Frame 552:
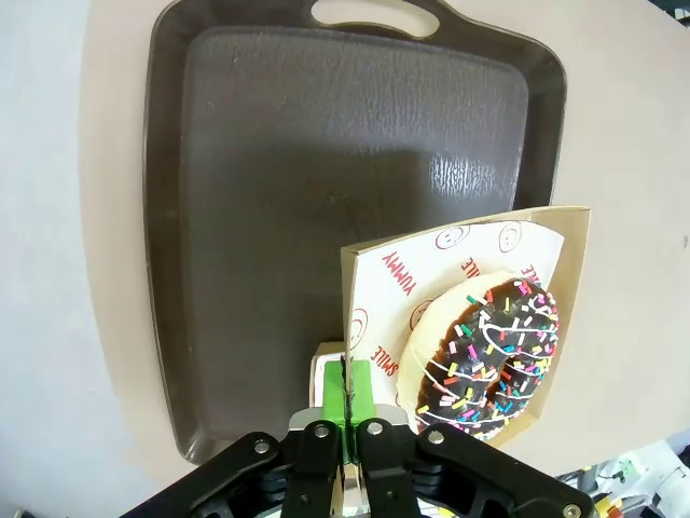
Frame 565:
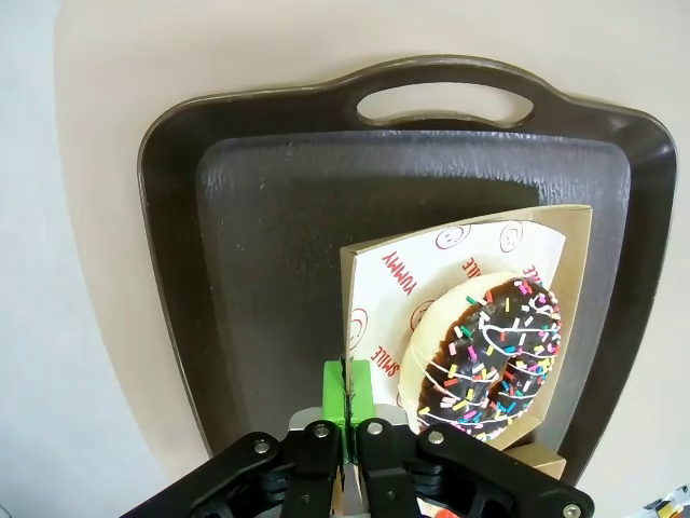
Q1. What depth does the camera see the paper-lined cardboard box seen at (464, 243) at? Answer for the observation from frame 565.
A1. roughly 15.2cm

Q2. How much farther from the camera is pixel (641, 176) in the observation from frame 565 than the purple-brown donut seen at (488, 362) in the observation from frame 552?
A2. 3.2cm

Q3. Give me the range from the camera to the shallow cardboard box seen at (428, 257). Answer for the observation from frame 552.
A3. roughly 14.4cm

